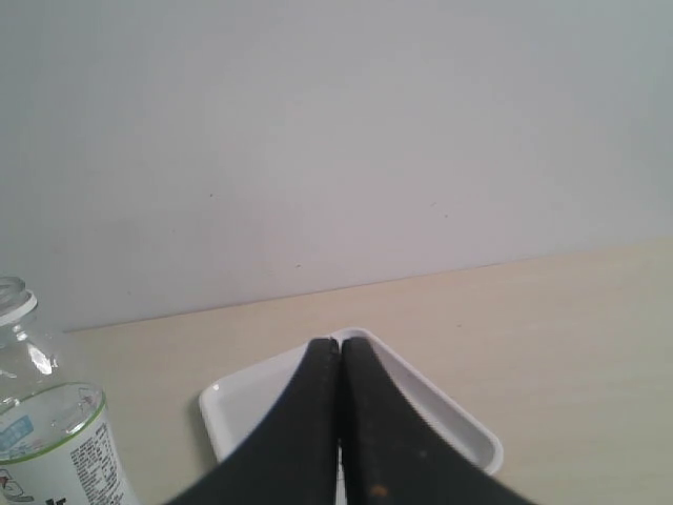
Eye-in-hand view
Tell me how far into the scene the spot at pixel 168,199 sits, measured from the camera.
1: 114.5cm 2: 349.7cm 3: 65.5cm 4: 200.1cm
3
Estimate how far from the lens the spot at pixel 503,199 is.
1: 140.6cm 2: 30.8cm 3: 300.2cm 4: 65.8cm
4
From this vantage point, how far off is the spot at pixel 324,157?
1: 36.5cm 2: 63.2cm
2
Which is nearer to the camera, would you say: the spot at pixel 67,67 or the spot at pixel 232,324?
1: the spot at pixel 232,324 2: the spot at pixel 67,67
2
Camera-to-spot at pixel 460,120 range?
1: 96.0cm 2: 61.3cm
2
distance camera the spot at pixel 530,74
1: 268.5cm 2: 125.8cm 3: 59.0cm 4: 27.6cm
3
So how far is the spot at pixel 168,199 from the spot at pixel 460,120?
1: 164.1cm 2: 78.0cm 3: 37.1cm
3
